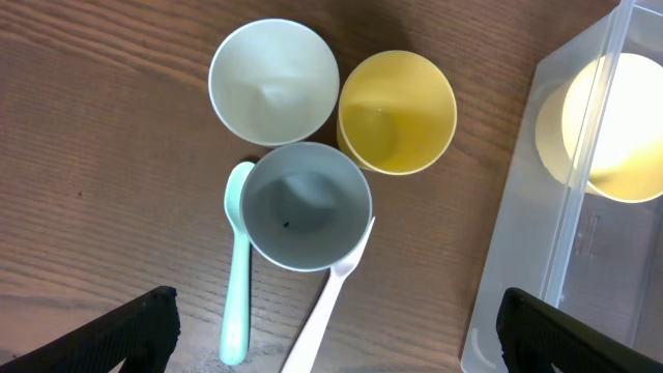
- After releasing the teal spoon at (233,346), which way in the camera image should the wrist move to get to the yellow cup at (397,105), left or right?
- right
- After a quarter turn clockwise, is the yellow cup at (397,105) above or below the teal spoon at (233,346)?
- below
